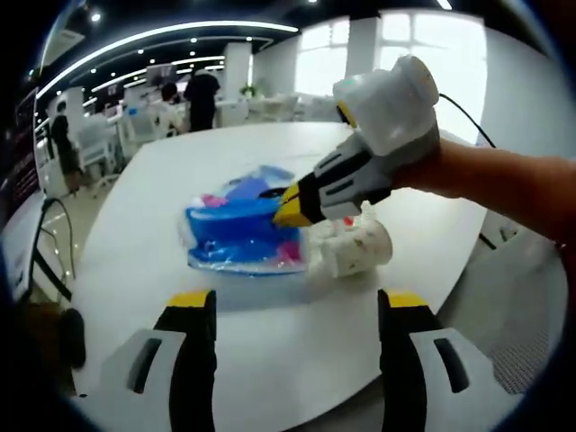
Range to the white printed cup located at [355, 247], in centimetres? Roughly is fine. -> Looks like 23 centimetres.
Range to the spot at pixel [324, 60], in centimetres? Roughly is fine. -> Looks like 300 centimetres.
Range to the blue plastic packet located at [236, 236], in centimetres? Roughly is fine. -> Looks like 20 centimetres.
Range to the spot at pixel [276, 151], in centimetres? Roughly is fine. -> Looks like 65 centimetres.
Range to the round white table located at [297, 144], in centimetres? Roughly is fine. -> Looks like 74 centimetres.
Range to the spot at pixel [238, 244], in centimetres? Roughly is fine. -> Looks like 20 centimetres.
